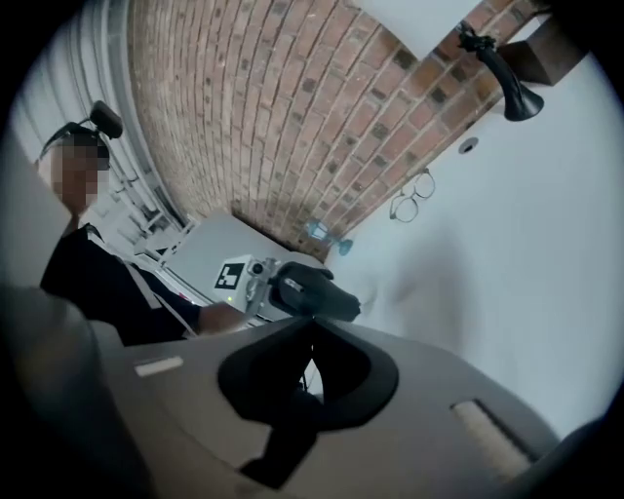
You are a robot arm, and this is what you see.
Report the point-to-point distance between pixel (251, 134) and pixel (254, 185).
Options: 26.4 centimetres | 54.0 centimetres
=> 26.4 centimetres
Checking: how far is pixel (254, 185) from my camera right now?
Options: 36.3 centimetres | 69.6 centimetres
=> 69.6 centimetres
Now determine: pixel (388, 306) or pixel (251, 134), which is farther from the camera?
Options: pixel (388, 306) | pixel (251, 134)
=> pixel (251, 134)
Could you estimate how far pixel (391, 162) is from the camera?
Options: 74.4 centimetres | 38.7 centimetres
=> 38.7 centimetres
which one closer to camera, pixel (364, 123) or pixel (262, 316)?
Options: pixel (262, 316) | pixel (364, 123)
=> pixel (262, 316)
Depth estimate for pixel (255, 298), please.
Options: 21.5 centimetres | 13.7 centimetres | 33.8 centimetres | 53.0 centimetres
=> 21.5 centimetres
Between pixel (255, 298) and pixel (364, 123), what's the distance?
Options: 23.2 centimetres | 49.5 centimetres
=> 49.5 centimetres
